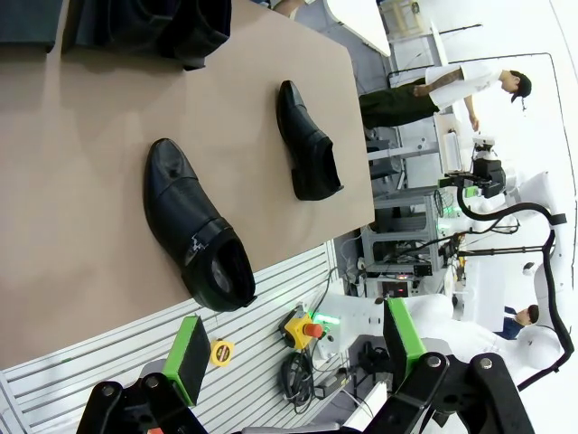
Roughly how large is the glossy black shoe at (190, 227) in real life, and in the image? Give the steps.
Actual size ≈ 25.3 cm
Edges: (147, 157), (240, 306)
Size in the image = √((240 − 147)² + (306 − 157)²) = 176 px
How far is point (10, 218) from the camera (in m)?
0.286
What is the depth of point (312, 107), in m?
0.804
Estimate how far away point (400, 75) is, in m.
3.802
